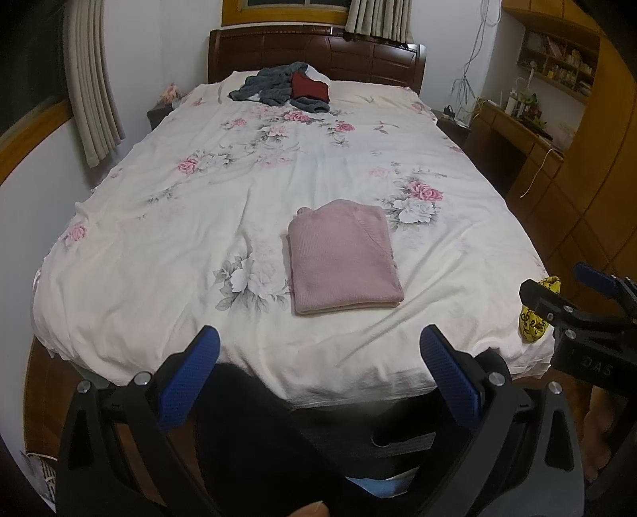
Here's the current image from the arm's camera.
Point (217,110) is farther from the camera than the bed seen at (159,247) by 57.4 centimeters.
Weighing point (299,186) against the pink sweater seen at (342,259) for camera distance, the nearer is the pink sweater seen at (342,259).
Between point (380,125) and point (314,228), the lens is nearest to point (314,228).
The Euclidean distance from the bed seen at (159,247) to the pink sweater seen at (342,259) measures 43.0 centimeters.
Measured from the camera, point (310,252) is 48.3 centimeters away.
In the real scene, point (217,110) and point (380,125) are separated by 87.8 centimeters, point to point.
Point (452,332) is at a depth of 43.8 centimeters.
